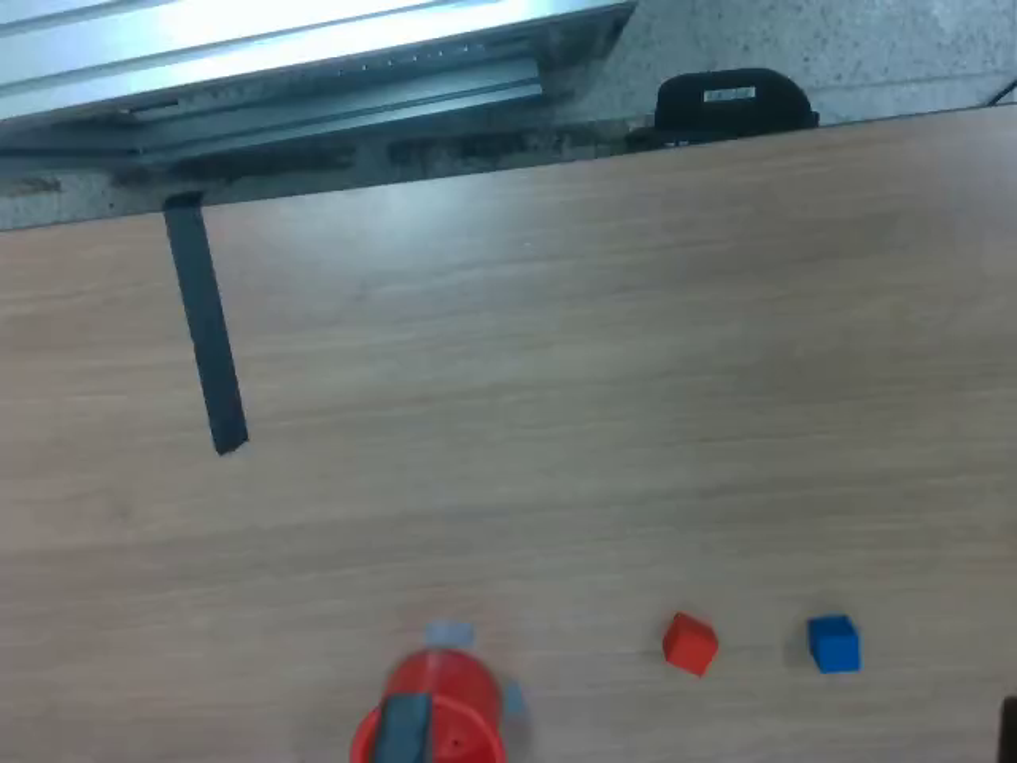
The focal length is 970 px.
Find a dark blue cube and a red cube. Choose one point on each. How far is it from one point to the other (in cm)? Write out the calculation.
Dark blue cube: at (835, 644), depth ≈ 61.5 cm
Red cube: at (690, 642), depth ≈ 62.0 cm
Gap across the image ≈ 8.9 cm
Depth gap = 62.0 - 61.5 = 0.5 cm
Distance = sqrt(gap across the image^2 + depth gap^2) = sqrt(8.9^2 + 0.5^2) = 8.9 cm
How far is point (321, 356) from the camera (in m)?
0.615
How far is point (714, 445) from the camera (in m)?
0.615
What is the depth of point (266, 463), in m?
0.634
